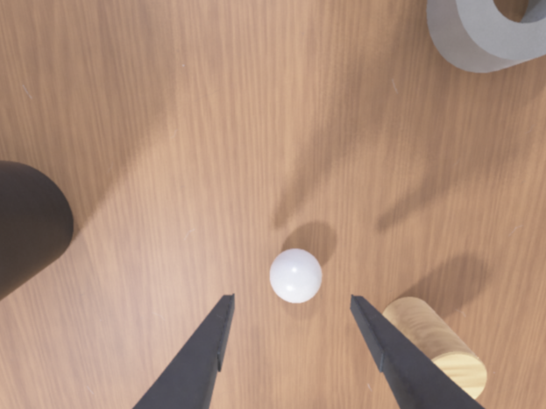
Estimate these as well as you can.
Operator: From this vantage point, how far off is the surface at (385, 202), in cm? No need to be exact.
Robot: 14 cm.
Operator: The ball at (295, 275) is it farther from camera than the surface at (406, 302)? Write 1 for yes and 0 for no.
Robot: 0
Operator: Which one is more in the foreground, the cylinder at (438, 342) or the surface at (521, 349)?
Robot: The cylinder at (438, 342), by the look of it.
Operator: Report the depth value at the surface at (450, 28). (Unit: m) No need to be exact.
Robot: Somewhere near 0.11 m.
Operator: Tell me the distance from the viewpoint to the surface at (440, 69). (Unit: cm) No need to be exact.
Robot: About 12 cm from the camera.
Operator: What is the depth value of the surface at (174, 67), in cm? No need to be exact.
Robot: Estimated at 12 cm.
